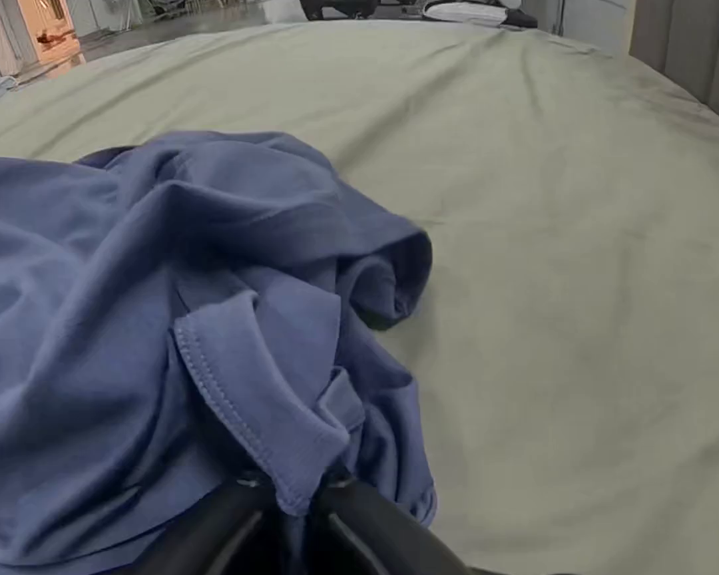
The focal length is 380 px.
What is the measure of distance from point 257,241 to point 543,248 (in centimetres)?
15.9

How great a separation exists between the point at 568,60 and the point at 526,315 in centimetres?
61.1

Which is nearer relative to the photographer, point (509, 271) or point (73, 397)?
point (73, 397)

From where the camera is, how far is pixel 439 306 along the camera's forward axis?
0.552 ft

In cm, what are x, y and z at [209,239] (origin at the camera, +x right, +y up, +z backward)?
(-4.4, 1.4, -10.5)

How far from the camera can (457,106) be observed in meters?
0.33

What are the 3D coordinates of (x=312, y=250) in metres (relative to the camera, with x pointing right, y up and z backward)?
(-0.014, 0.011, -0.113)

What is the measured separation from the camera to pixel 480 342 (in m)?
0.16

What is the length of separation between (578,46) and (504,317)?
856 millimetres

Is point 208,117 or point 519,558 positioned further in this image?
point 208,117

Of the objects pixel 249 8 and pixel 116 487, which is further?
pixel 249 8

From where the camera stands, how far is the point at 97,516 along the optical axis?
70mm

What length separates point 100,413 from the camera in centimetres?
7.8

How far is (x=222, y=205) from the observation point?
0.10 metres

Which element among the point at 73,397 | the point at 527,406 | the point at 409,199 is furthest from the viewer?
the point at 409,199

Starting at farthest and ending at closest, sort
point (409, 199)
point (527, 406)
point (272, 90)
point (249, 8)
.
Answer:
point (249, 8), point (272, 90), point (409, 199), point (527, 406)

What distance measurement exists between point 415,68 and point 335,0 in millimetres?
3385

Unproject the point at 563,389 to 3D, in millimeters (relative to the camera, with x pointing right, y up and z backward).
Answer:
(86, -41, -141)

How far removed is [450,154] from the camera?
26.0 centimetres

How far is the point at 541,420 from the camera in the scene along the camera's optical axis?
5.22 inches

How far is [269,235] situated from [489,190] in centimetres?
17.1

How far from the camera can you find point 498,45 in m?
0.54

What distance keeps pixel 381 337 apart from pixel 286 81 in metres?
0.35
